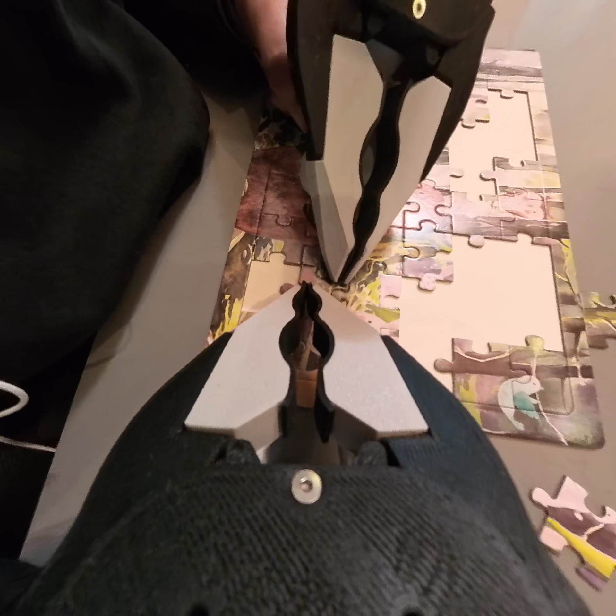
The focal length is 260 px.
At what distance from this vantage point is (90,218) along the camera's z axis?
0.134 meters

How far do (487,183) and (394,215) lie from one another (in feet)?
0.328

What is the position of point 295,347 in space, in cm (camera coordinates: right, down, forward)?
(-0.5, 1.7, 10.9)

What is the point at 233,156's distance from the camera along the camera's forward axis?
189 millimetres

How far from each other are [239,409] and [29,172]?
0.145 meters

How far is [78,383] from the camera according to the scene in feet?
0.487

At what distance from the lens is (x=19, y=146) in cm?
11.2

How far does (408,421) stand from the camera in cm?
6.6

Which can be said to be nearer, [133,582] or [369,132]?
[133,582]

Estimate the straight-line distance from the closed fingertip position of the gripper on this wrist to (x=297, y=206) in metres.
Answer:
0.060

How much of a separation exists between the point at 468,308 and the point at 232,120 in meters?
0.216

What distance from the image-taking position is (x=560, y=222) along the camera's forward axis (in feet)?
0.564

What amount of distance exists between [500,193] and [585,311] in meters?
0.091

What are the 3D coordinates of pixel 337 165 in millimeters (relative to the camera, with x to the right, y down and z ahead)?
(13, -63, 115)

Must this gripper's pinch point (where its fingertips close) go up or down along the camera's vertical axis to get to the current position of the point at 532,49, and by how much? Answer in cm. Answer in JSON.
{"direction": "up", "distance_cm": 20.5}

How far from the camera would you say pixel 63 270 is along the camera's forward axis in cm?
12.4

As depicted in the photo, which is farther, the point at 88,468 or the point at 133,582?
the point at 88,468

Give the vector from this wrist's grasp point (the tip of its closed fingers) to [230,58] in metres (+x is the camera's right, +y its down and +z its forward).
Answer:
(-0.063, -0.189, 0.057)

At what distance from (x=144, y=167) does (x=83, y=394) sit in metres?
0.133

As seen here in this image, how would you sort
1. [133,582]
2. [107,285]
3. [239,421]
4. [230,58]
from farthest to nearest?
1. [230,58]
2. [107,285]
3. [239,421]
4. [133,582]

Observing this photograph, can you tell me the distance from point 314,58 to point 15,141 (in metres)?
0.131

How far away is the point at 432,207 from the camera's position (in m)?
0.175

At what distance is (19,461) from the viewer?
13.3 centimetres

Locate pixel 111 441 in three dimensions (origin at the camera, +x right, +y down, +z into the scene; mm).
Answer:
(-104, 70, 136)

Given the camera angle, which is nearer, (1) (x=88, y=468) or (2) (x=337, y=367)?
(2) (x=337, y=367)

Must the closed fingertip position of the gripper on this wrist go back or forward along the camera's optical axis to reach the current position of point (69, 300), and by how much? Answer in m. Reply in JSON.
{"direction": "back", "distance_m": 0.026}

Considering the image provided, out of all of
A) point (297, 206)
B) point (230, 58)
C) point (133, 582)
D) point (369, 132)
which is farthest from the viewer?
point (230, 58)
